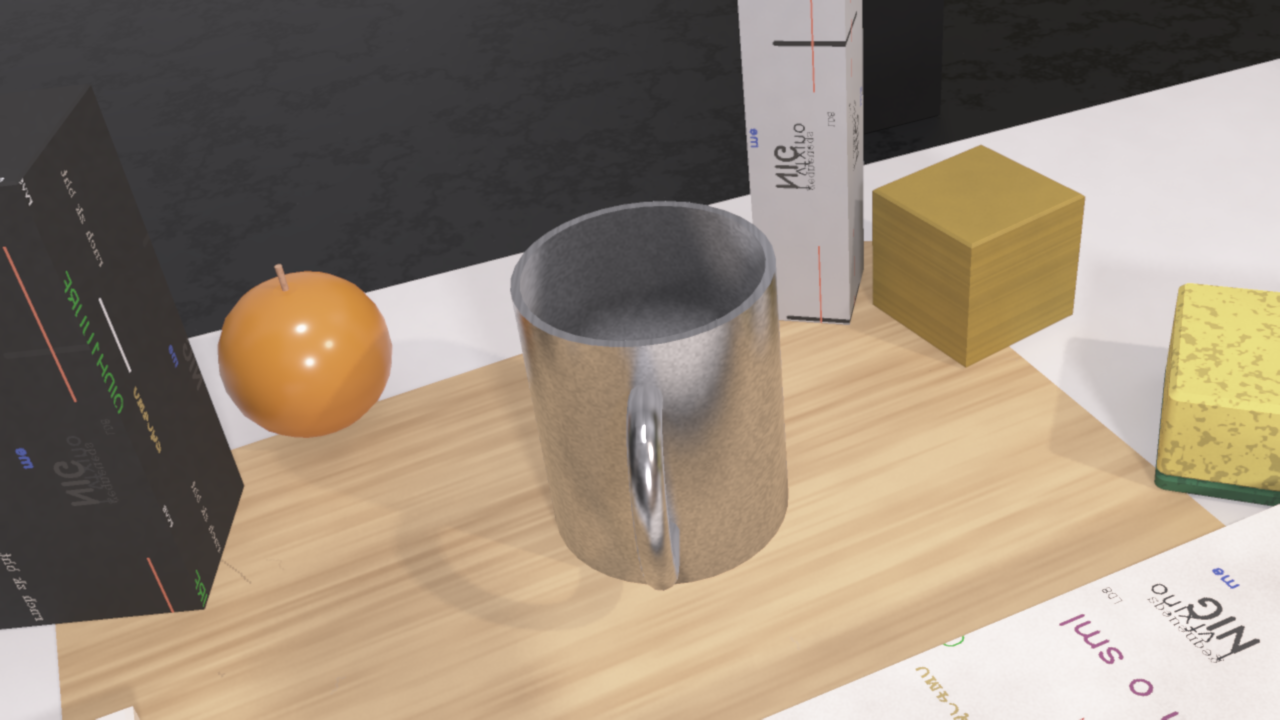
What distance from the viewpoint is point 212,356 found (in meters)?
0.56

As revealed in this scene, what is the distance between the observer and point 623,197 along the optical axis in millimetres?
1924

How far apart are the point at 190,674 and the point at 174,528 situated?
0.05 metres

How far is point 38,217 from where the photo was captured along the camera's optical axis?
352mm

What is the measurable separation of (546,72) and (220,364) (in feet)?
6.24

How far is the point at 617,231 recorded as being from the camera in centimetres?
43.6

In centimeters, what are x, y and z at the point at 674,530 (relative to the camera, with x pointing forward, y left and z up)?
(40.7, -1.1, -5.3)

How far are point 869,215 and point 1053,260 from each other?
120 millimetres

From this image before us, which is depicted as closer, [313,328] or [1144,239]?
[313,328]

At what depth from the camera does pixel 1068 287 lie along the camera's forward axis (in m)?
0.51

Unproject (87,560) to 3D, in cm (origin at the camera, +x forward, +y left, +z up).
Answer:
(42.3, 17.9, -6.5)

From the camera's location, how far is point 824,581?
1.375 ft

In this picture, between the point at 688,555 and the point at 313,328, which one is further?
the point at 313,328

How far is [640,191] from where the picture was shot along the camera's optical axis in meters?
1.93

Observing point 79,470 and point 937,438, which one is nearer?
point 79,470

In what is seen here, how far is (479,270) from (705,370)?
24.1 cm

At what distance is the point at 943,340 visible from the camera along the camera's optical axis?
504 millimetres

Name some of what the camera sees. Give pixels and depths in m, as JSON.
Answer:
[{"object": "block", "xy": [975, 252], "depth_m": 0.468}]
